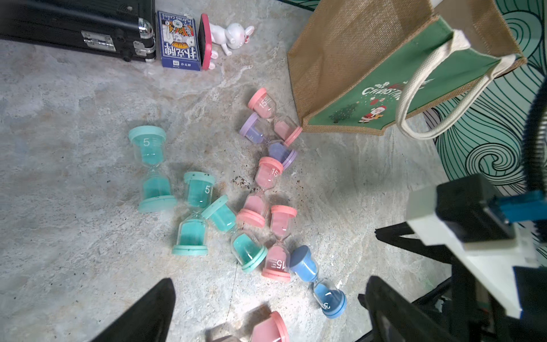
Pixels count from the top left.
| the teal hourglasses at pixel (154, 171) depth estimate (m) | 0.257 |
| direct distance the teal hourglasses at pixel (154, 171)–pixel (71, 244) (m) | 0.115 |
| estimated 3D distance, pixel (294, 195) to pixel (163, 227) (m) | 0.214 |
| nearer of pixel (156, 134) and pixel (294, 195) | pixel (156, 134) |
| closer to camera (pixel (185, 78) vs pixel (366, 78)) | pixel (366, 78) |
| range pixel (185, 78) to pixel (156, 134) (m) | 0.130 |
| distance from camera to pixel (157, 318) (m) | 0.080 |
